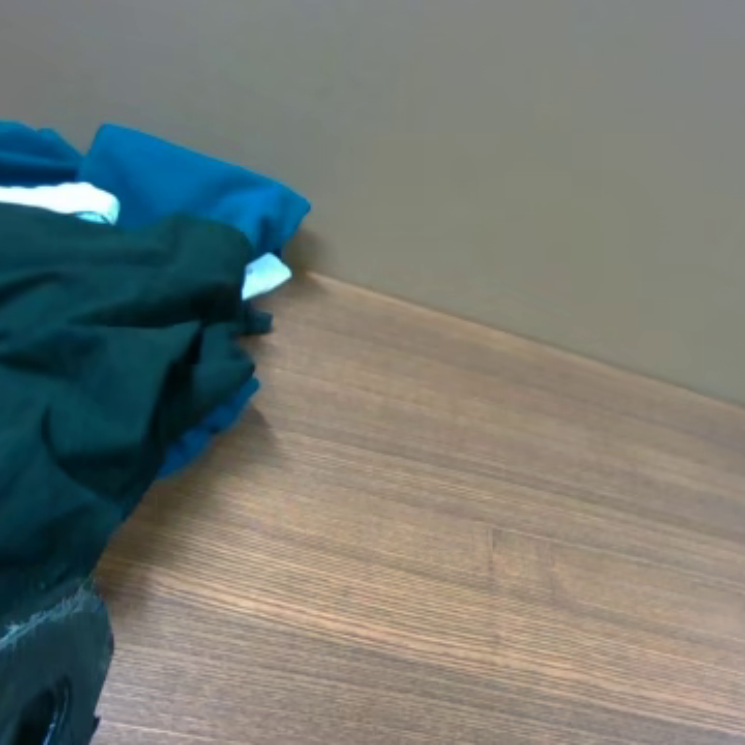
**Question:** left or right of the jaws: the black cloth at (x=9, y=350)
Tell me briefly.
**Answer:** My answer: left.

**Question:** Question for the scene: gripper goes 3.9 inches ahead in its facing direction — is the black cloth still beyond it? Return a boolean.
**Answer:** True

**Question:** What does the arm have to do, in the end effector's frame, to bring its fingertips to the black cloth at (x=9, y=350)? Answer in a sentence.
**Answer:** You'd move 7.6 inches to the left, 1.9 inches down and 7.9 inches forward.

